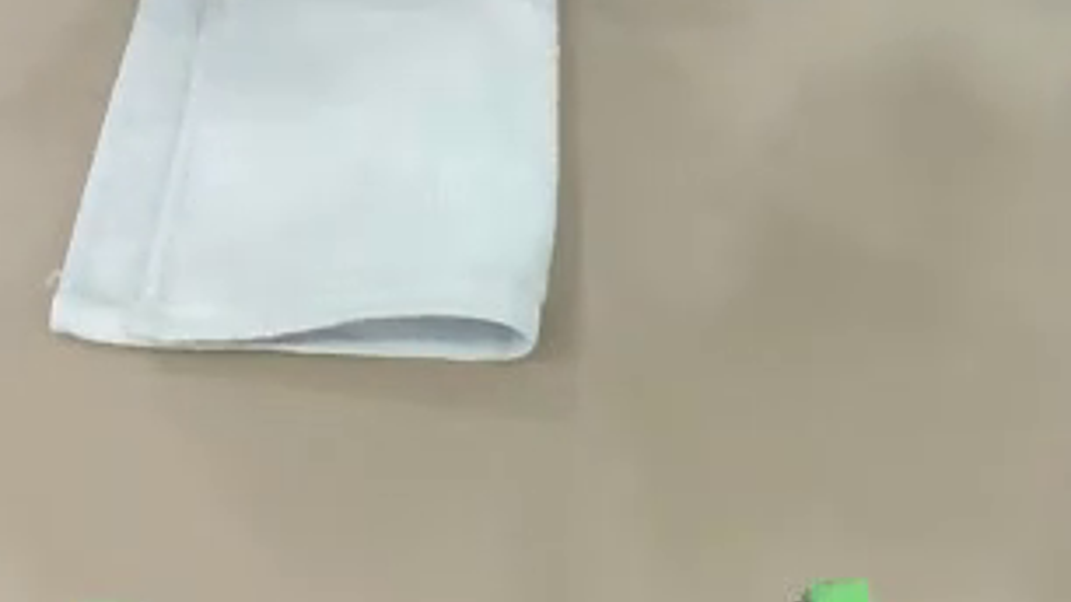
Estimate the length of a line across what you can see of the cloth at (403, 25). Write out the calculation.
Actual size ~ 19.0 cm
Edges: (131, 31), (555, 22)
Apparent size = sqrt((555 - 131)**2 + (31 - 22)**2) = 424 px
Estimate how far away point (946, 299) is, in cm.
47.3
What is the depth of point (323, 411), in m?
0.46
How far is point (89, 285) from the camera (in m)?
0.48
